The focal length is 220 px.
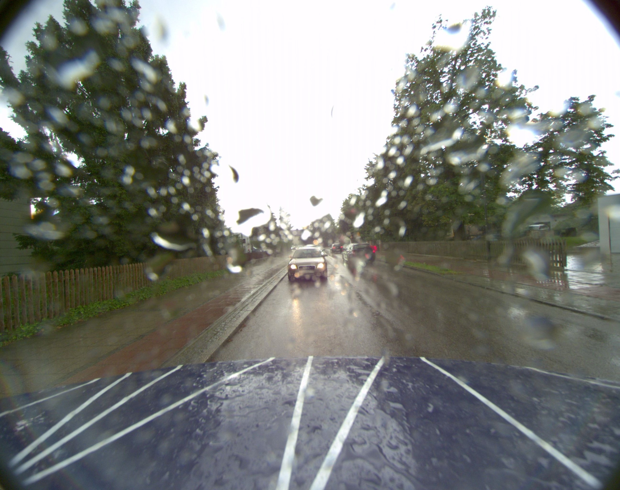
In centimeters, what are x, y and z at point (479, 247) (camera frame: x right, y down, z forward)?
(868, -3, 1124)

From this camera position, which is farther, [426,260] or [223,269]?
[426,260]

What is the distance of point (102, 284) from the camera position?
521 cm

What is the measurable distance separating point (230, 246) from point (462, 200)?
1505 centimetres

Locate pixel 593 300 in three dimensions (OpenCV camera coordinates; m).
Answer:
(6.52, 1.22, 5.04)

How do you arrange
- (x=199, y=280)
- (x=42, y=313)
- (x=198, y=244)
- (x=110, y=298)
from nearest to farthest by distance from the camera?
(x=42, y=313) < (x=110, y=298) < (x=199, y=280) < (x=198, y=244)

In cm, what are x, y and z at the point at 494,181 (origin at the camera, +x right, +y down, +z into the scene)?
(1175, -423, 1397)

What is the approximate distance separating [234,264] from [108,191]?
8816mm

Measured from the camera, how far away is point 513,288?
21.8 feet

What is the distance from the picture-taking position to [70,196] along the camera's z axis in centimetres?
709

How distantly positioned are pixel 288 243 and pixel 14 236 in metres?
34.5

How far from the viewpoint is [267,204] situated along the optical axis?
39.4m

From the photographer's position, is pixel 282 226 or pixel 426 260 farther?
pixel 282 226

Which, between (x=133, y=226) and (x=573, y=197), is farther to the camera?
(x=573, y=197)

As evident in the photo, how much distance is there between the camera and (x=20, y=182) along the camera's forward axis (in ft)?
17.7

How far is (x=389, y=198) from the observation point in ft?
66.0

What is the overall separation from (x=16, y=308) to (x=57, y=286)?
66cm

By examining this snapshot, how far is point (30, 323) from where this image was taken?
3902 mm

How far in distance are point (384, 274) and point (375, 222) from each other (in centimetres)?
1639

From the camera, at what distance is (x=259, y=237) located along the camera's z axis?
39506 mm

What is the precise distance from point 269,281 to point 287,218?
135 ft

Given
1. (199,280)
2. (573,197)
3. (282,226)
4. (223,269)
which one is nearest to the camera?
(199,280)

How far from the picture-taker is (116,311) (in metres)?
5.41
